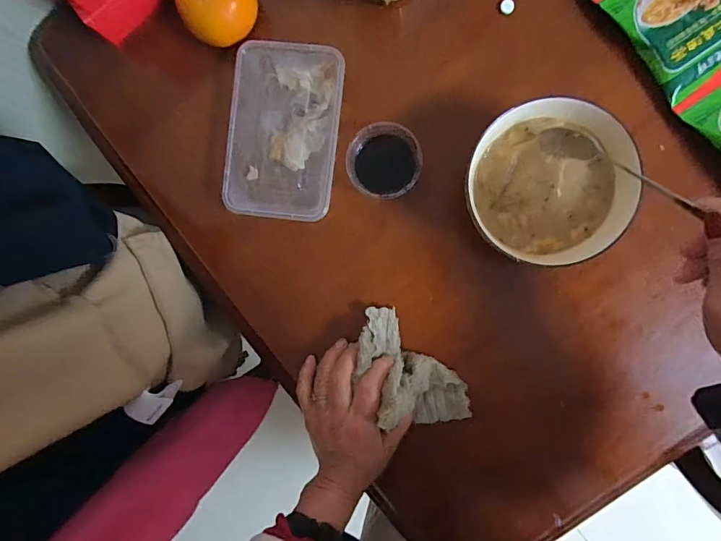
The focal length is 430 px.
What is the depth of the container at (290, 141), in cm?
42.6
